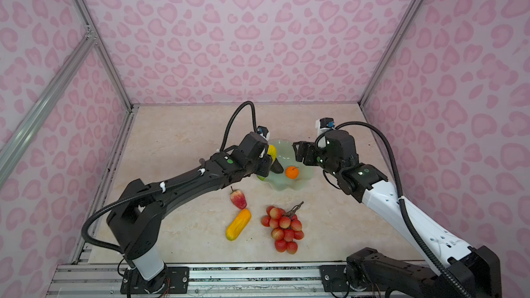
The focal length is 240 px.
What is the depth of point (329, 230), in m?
0.846
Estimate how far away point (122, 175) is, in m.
1.000
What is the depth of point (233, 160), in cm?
63.1
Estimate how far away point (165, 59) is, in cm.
107.1
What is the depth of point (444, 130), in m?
0.807
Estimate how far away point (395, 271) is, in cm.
54.2
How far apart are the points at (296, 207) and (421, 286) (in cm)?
40.3
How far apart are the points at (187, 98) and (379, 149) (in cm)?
93.2
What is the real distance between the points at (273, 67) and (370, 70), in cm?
44.7
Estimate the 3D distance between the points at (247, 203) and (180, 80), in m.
0.641
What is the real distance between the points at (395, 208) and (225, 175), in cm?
35.9
